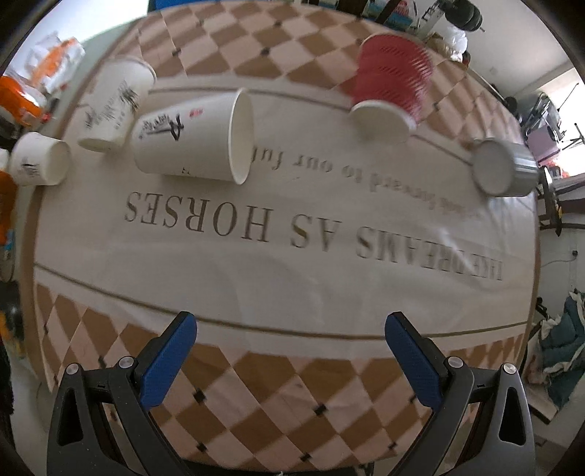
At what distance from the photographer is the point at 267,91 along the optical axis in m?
0.193

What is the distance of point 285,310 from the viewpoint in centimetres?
18.6

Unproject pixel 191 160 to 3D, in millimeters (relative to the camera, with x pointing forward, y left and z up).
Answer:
(133, 66, 59)

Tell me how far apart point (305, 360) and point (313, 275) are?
0.257 feet

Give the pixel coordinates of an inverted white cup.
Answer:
[113,106]

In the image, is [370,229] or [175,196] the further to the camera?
[370,229]

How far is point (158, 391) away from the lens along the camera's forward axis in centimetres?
6.2

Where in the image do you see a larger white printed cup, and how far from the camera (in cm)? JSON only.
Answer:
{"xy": [194, 137], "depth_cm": 12.2}

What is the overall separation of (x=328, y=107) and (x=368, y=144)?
0.186 ft

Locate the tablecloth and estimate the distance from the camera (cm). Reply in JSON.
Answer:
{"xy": [293, 234], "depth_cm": 19.0}

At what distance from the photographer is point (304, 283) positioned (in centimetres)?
18.9

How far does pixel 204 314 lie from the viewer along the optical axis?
177 mm

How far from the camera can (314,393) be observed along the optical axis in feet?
0.608

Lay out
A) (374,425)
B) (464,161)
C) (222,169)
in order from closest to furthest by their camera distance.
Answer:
1. (222,169)
2. (374,425)
3. (464,161)

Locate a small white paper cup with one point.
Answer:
(38,159)

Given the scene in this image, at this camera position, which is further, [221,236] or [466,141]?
[466,141]

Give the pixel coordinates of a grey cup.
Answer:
(506,168)

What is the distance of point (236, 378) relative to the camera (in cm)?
17.8

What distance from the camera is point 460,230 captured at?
215 millimetres

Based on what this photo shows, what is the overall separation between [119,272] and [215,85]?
0.704 feet

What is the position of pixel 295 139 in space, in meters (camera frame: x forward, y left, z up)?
(0.194, -0.005, 0.102)

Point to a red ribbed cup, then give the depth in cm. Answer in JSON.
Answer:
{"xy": [391, 92], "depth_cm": 14.4}

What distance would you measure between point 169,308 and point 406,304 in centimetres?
22.4
